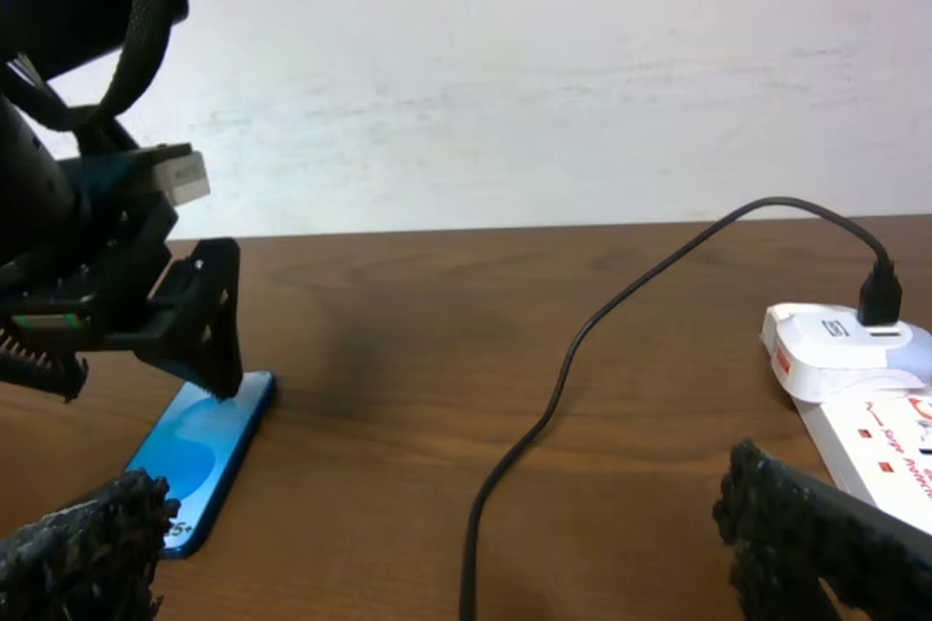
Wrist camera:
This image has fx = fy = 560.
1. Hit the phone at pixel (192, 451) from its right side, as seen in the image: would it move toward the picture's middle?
No
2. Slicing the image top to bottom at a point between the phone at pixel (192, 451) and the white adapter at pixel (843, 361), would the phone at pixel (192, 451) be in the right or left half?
Left
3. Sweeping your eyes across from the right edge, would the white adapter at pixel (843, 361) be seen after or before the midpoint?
Before
